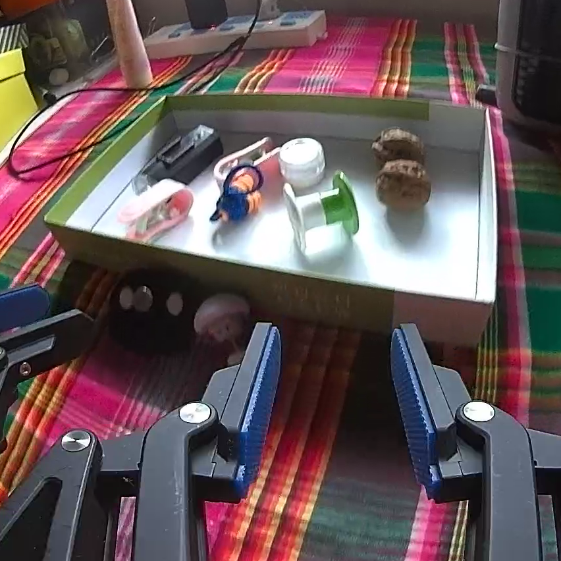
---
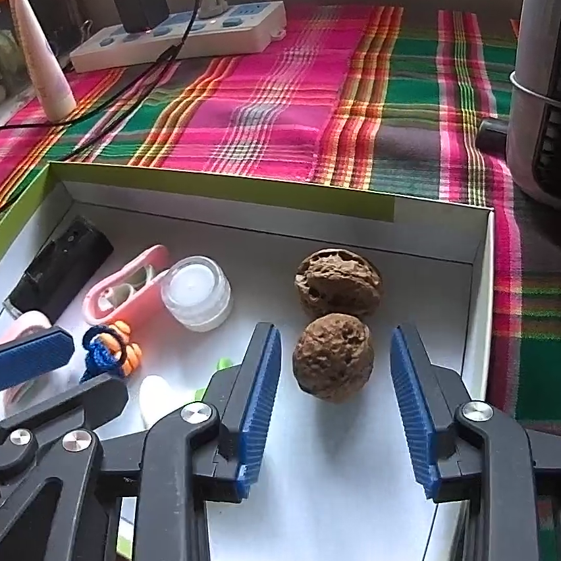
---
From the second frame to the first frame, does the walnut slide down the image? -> No
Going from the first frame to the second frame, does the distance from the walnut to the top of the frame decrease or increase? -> Increase
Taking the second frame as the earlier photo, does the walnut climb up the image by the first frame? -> Yes
